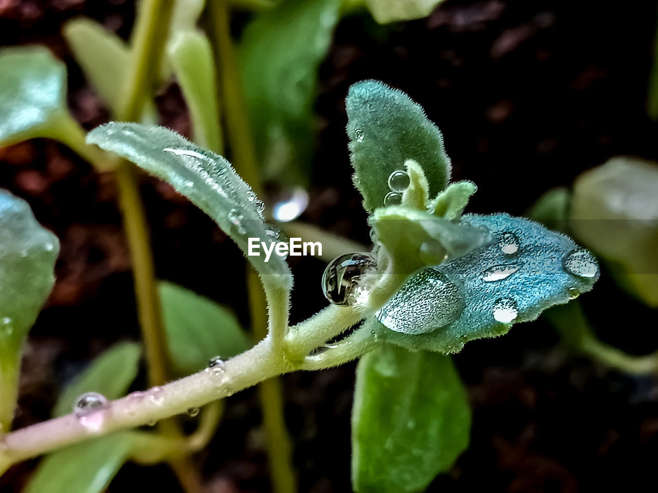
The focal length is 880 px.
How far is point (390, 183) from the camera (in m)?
0.055
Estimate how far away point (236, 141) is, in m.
0.078
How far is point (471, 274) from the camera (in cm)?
5.6
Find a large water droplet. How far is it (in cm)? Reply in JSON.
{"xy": [423, 304], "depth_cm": 5.4}
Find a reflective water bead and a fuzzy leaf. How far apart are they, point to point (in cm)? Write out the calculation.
Reflective water bead: at (349, 279), depth ≈ 5.7 cm
Fuzzy leaf: at (488, 286), depth ≈ 5.4 cm
Gap in the image plane ≈ 0.9 cm
Depth gap = 5.7 − 5.4 = 0.3 cm
Distance = √(gap in the image plane² + depth gap²) = √(0.9² + 0.3²) = 0.9 cm
